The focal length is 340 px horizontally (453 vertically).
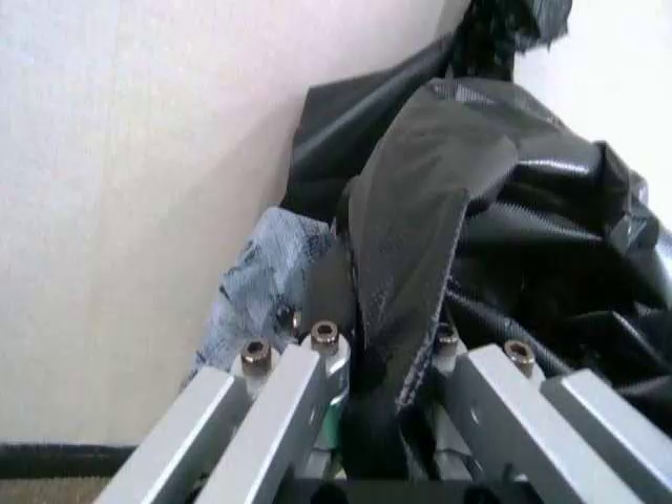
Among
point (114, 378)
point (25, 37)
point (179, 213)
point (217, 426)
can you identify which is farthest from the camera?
point (114, 378)

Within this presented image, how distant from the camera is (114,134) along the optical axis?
0.858ft

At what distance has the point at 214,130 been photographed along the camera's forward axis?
0.279 m

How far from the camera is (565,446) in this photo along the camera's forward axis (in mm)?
61

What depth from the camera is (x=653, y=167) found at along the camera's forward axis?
45.8 centimetres

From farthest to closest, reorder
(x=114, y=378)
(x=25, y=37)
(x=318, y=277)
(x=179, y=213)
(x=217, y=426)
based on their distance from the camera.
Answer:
(x=114, y=378) > (x=179, y=213) > (x=25, y=37) > (x=318, y=277) > (x=217, y=426)

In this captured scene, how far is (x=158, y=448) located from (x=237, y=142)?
0.814 ft

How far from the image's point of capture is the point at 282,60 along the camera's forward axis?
26.6 centimetres

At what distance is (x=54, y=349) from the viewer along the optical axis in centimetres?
34.9

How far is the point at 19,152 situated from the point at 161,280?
0.130 metres

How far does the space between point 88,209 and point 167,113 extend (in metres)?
0.096

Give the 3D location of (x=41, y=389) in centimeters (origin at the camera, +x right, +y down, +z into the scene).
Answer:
(-32.5, 11.2, 37.3)

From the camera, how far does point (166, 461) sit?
0.063 meters

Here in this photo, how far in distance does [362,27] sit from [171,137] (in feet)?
0.547

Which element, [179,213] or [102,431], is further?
[102,431]

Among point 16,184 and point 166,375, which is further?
point 166,375

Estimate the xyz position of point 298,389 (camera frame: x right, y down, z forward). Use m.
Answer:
(-0.008, 0.022, 0.075)

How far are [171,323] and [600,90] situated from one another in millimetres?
507

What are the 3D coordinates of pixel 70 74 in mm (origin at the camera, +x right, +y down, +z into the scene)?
(-185, -95, 236)

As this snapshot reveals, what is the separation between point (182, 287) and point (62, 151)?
0.132 m

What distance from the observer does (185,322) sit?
0.370m

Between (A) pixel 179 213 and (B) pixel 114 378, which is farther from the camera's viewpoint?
(B) pixel 114 378

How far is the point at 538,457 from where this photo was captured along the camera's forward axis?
0.062m
